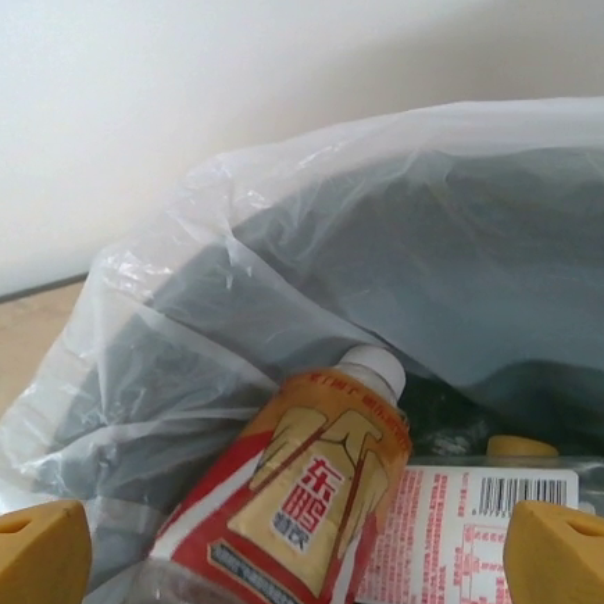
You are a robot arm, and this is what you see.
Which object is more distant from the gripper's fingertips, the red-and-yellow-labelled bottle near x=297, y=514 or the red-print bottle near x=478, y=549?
The red-print bottle.
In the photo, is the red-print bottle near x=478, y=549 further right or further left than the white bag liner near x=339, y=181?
Right.
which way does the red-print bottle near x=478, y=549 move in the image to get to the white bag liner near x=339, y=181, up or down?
Up.
